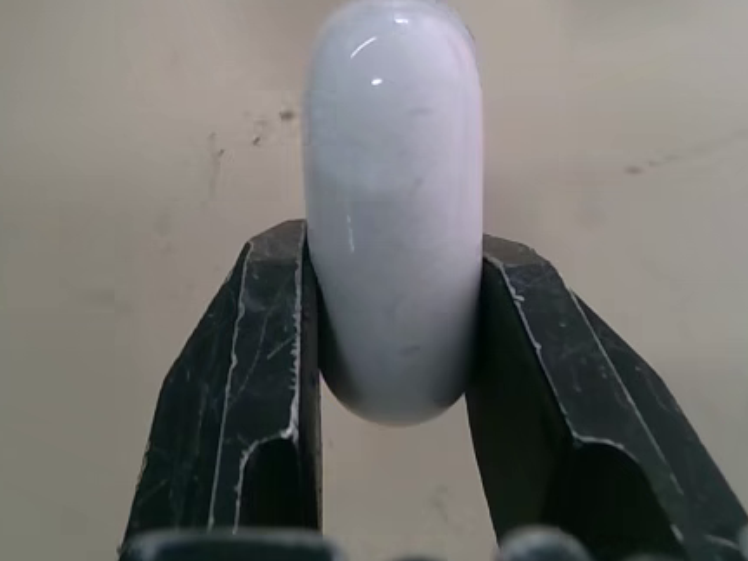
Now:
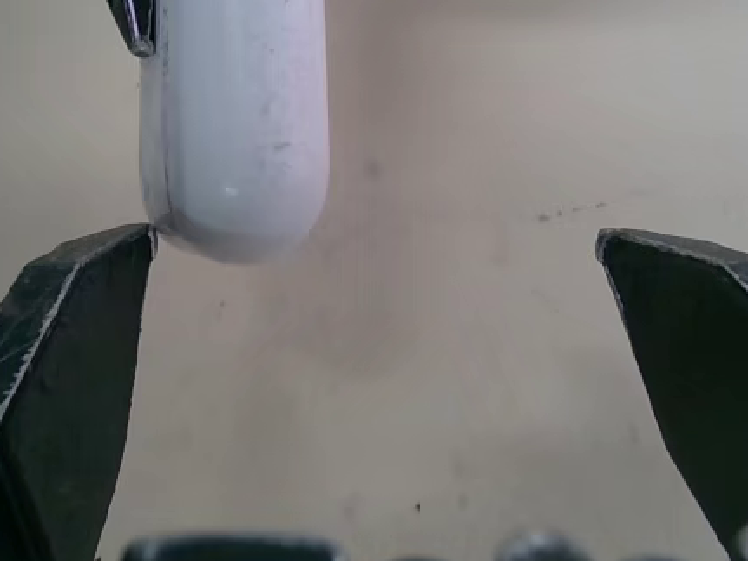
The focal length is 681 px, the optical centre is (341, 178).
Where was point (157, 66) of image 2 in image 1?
moved
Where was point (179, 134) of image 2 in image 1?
moved
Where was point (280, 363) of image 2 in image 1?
hidden
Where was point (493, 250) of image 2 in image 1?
[581, 213]
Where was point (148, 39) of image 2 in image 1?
moved
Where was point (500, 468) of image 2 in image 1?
hidden
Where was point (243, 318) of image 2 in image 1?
hidden
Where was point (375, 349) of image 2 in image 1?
hidden
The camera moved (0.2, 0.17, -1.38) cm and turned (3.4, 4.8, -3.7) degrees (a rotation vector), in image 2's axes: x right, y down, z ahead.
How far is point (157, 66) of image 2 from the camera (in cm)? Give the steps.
Match in image 1: it moved, so can't triangulate
Depth by eye ≈ 8.9 cm
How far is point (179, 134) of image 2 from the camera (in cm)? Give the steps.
Match in image 1: it moved, so can't triangulate
Depth by eye ≈ 8.4 cm
